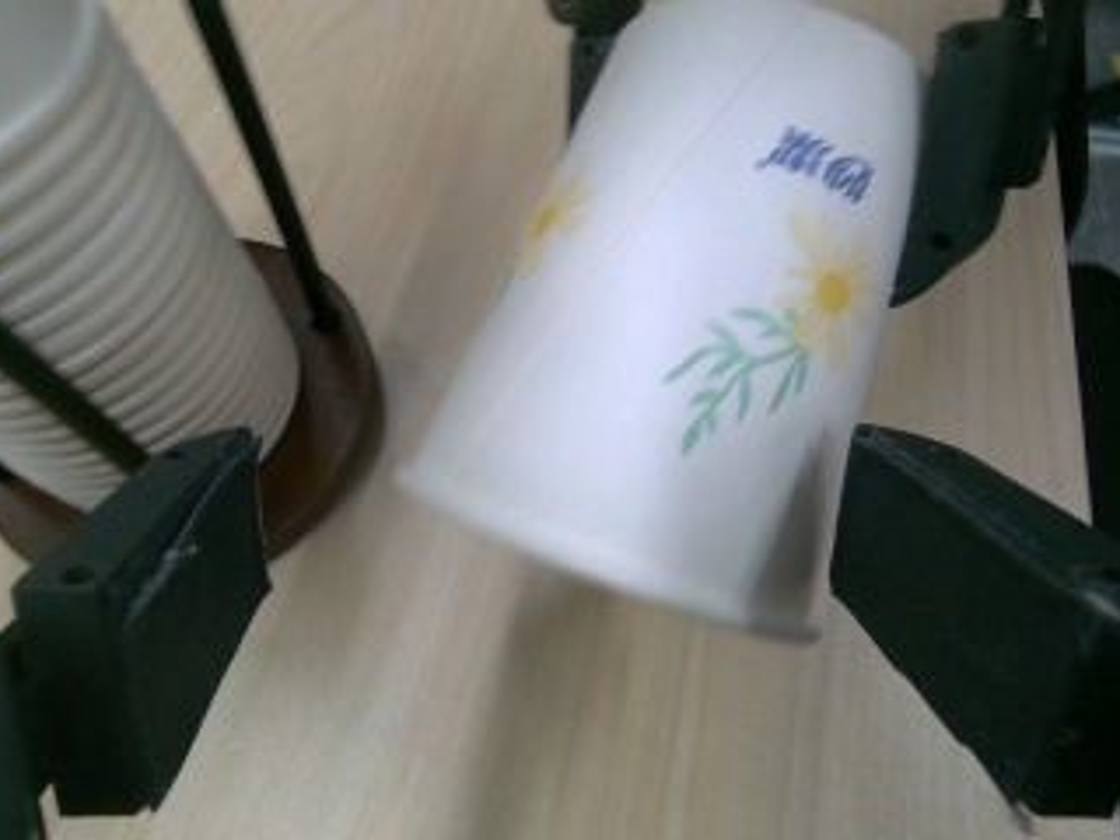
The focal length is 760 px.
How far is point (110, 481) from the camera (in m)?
0.165
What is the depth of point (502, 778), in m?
0.161
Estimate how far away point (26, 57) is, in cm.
10.2
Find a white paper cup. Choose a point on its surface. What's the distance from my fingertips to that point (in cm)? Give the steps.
Where the fingertips would meet: at (537, 470), depth ≈ 11.4 cm
White paper cup: at (635, 446), depth ≈ 9.2 cm
Forward = object depth - fingertip depth = 9.2 - 11.4 = -2.2 cm
Right of the fingertips ≈ 1.0 cm
Down from the fingertips ≈ -0.4 cm
Distance = √(forward² + right² + down²) = √((-2.2)² + 1.0² + (-0.4)²) = 2.4 cm
